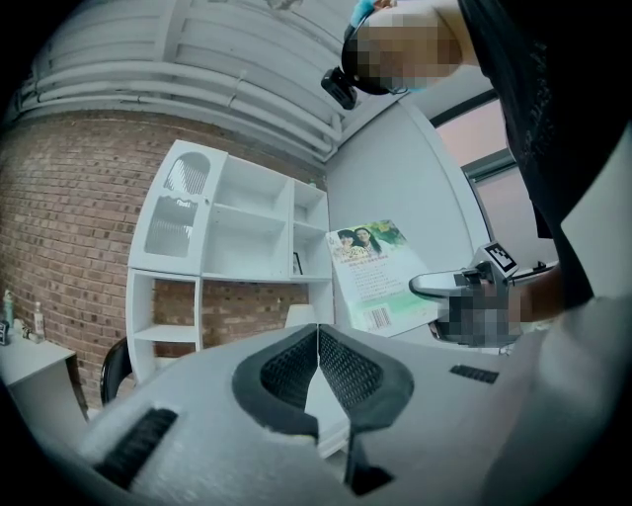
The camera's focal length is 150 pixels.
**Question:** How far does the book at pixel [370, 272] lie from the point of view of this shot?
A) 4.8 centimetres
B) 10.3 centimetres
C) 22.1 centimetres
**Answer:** C

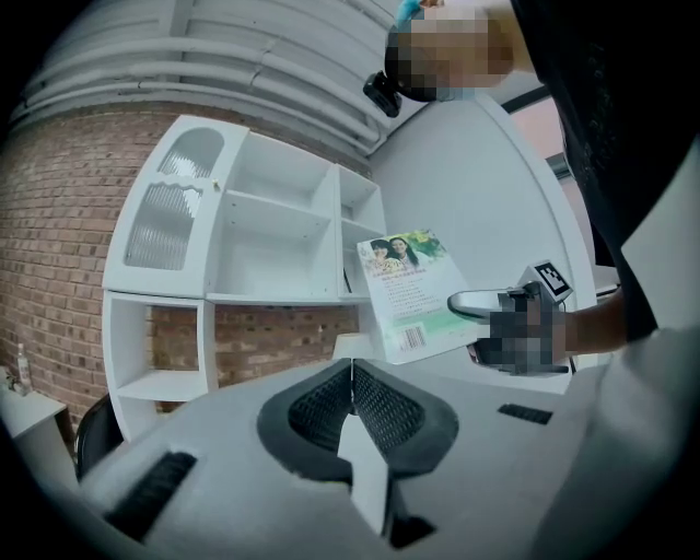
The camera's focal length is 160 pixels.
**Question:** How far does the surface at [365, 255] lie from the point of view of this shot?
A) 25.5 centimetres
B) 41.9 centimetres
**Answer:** A

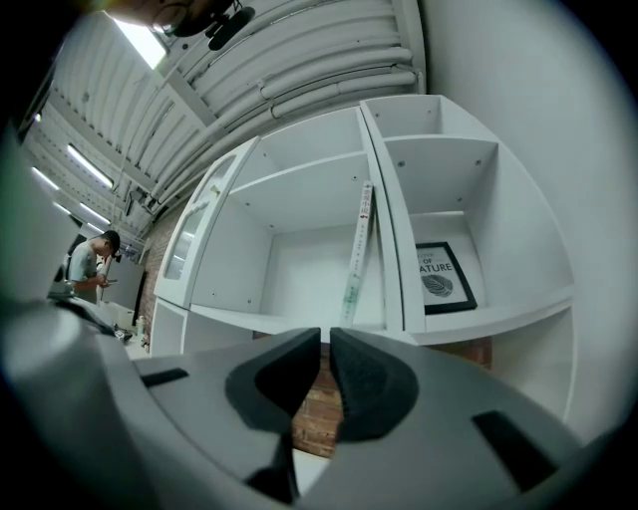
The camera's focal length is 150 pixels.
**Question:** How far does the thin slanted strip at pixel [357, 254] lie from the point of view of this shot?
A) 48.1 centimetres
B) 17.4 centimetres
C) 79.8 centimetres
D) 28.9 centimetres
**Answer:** B

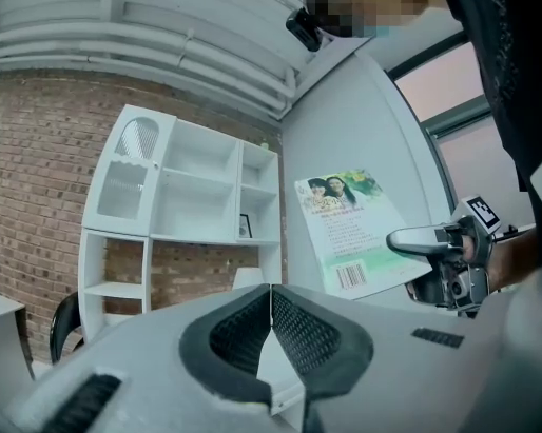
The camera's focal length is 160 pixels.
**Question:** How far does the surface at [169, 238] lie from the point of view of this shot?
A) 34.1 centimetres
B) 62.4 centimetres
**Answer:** B

